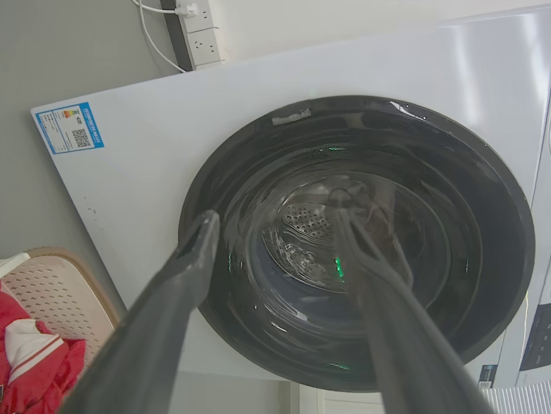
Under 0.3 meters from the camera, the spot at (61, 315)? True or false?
false
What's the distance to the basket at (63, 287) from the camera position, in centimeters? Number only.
40.8
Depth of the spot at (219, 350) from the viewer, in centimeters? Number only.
60.8
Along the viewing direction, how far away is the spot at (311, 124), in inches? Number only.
13.9
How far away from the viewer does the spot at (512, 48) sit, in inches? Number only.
12.3
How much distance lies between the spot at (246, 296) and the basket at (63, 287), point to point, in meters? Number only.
0.269
